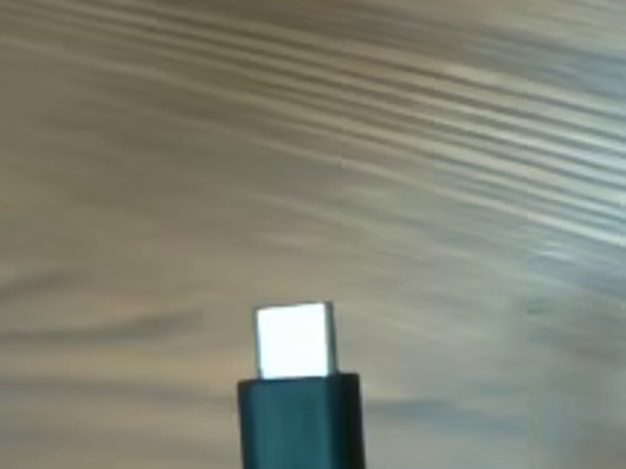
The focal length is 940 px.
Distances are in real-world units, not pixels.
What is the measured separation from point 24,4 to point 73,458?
0.141 metres

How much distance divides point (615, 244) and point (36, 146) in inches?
6.88

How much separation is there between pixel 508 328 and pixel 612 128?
0.178ft

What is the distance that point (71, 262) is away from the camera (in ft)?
0.936

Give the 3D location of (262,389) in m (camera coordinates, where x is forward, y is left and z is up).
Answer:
(0.093, 0.005, -0.015)

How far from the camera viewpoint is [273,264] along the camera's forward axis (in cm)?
25.8

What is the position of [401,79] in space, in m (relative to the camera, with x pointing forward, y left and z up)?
(0.247, -0.023, 0.040)

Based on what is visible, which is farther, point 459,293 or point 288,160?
point 288,160

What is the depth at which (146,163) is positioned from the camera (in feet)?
0.909

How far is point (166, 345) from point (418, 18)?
11.4 cm

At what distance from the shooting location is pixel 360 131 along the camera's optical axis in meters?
0.251

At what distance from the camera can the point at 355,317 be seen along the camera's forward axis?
0.248 m

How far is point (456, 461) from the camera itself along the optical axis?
0.768 feet

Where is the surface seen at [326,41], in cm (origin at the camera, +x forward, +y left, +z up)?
(25.7, -0.4, 5.1)

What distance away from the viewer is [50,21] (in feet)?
0.967

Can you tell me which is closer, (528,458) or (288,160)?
(528,458)

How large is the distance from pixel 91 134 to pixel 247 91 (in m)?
0.053

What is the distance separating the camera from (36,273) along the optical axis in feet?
0.953

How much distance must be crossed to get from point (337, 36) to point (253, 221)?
0.055 meters

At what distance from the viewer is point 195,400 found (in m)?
0.265
